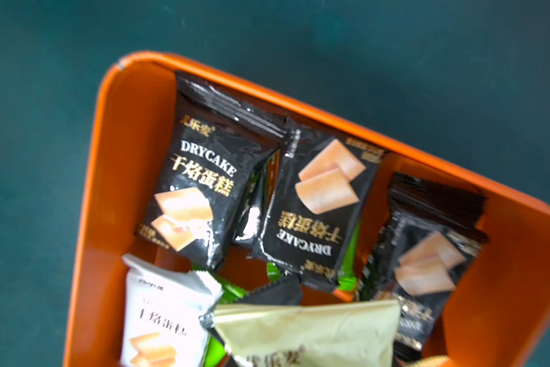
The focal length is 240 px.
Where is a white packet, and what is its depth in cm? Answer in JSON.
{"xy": [169, 298], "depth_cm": 12.7}
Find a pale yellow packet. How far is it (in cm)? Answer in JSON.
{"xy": [311, 355], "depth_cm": 6.3}
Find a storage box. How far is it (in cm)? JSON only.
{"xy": [514, 287], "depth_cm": 11.5}
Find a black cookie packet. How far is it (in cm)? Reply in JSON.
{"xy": [430, 243], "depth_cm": 11.9}
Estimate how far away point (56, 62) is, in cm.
14.7
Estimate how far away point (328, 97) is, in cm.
14.1
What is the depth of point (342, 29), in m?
0.134
